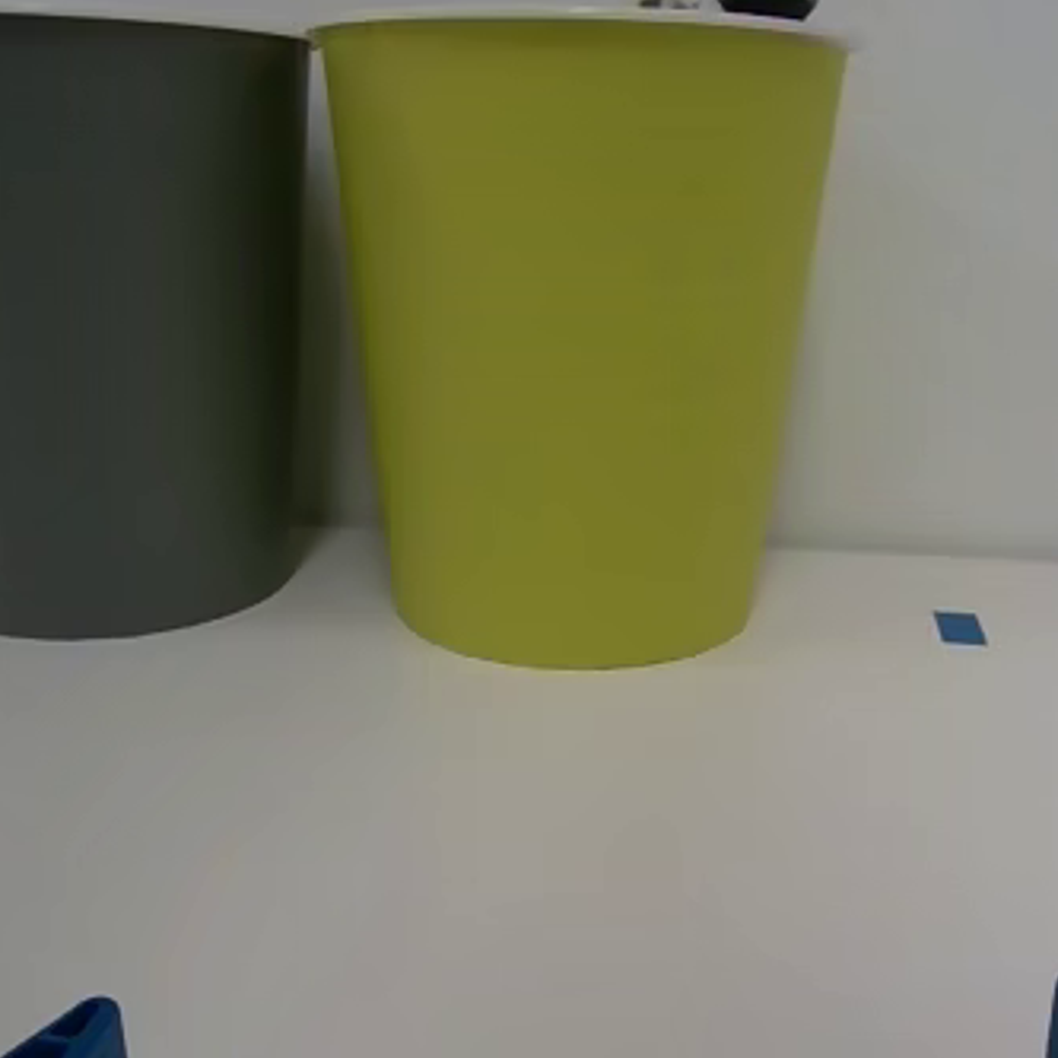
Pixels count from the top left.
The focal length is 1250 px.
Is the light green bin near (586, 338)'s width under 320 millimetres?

Yep

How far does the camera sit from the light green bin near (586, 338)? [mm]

Looks like 432 millimetres.

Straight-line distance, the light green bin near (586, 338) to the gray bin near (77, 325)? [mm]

Roughly 185 millimetres.

